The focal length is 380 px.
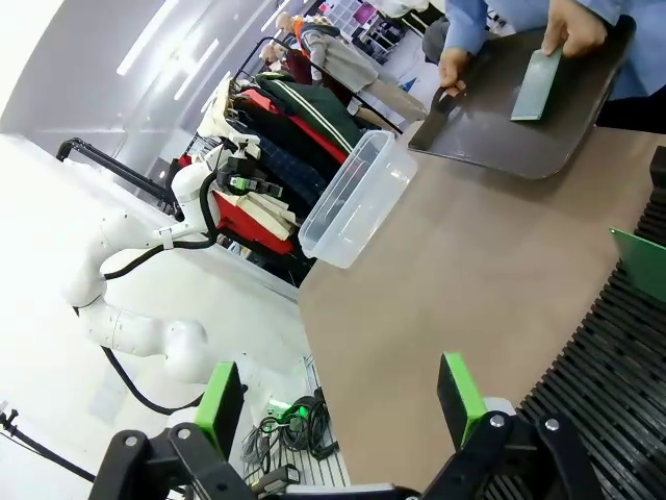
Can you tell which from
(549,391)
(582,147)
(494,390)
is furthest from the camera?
(582,147)

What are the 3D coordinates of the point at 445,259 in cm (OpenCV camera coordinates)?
(17.3, 0.2, 56.5)

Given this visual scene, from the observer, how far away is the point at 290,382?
0.997 meters

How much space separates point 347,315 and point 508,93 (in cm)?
50.7

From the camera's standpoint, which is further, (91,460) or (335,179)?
(91,460)

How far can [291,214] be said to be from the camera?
2057mm

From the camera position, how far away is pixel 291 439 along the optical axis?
866 mm

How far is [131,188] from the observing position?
241.6cm

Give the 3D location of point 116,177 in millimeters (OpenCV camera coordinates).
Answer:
(-1493, -553, 2243)

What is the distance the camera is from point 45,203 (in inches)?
63.13

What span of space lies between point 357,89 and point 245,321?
221.1 centimetres

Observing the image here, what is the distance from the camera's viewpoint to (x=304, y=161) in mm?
1912

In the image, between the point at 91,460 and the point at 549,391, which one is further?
the point at 91,460

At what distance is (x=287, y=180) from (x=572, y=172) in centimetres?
163.0

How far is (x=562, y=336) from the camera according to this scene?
31.8 centimetres

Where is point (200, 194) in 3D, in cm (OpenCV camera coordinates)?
(-31.8, -15.2, 84.9)

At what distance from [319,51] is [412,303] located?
2.896 metres

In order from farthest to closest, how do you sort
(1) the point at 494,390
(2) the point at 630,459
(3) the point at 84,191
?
(3) the point at 84,191
(1) the point at 494,390
(2) the point at 630,459

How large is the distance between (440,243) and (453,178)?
148 millimetres

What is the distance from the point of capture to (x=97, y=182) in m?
1.897

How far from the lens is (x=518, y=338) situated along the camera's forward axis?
1.210ft

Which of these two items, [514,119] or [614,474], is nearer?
[614,474]

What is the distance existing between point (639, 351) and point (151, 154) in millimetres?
6257
